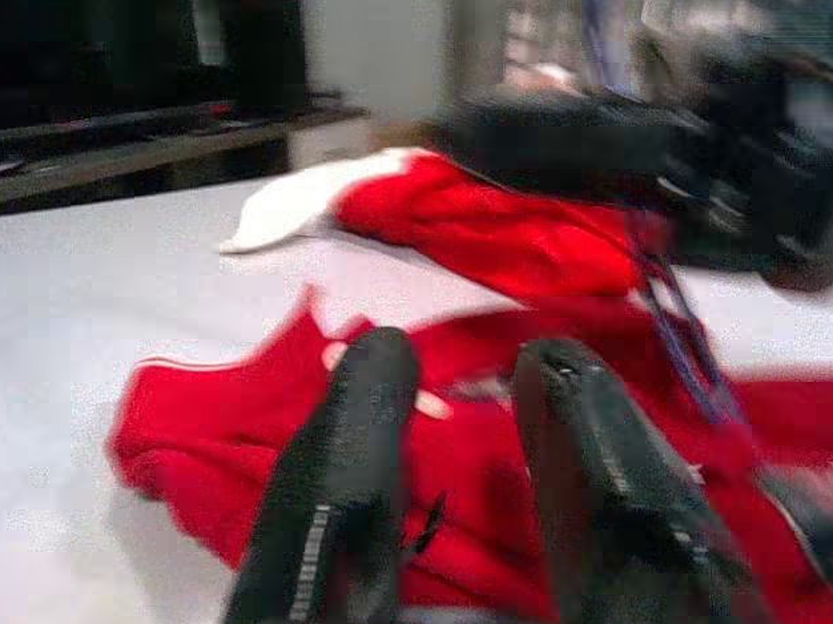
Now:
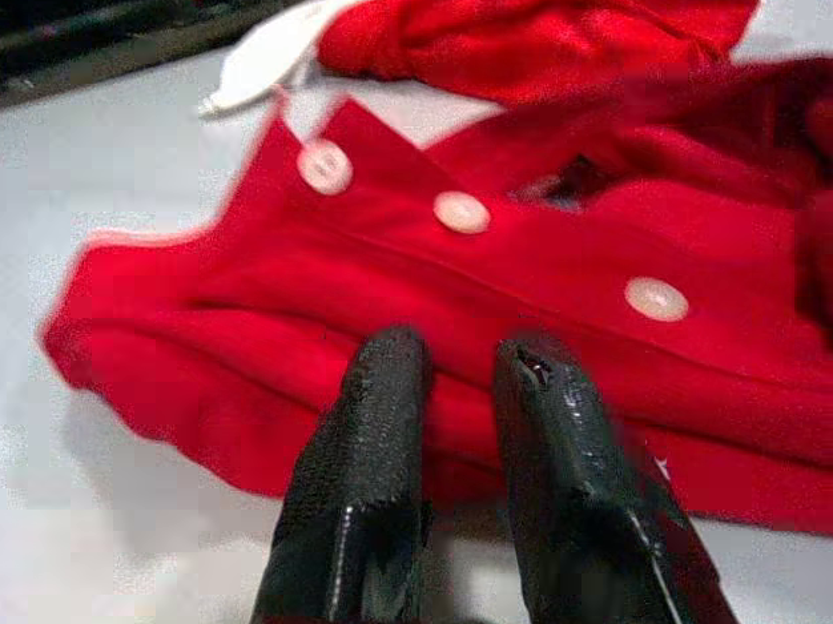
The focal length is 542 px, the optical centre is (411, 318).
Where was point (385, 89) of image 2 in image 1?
[388, 252]
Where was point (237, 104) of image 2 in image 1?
[255, 247]
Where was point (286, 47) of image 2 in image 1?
[306, 200]
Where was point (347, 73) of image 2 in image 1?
[357, 232]
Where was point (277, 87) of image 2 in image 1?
[293, 234]
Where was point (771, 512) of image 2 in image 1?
out of view
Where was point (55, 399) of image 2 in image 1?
[91, 524]
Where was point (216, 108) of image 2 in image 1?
[236, 249]
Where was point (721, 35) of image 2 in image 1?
hidden
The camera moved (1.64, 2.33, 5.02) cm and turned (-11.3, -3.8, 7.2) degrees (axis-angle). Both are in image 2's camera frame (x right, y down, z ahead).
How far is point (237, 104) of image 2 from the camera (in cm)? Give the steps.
Same point in image 1: (255, 247)
Lens distortion: small
Without the rotation = (255, 247) rotated by (11.3, 3.8, -7.2) degrees = (273, 155)
Shift in y = 155 - 104 = 51 px
Pixels from centre = 155 - 318 = -163 px
Depth = (focal length * move down - pixels from centre * move ahead) / shift = (542 * 2.33 - (-163) * 5.02) / 51 = (1262.86 - (-818.26)) / 51 = 2081.12 / 51 = 40.8 cm
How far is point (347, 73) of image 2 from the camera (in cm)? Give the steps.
Same point in image 1: (357, 232)
Lens distortion: small
Without the rotation = (357, 232) rotated by (11.3, 3.8, -7.2) degrees = (374, 124)
Shift in y = 124 - 73 = 51 px
Pixels from centre = 124 - 318 = -194 px
Depth = (focal length * move down - pixels from centre * move ahead) / shift = (542 * 2.33 - (-194) * 5.02) / 51 = (1262.86 - (-973.88)) / 51 = 2236.74 / 51 = 43.9 cm
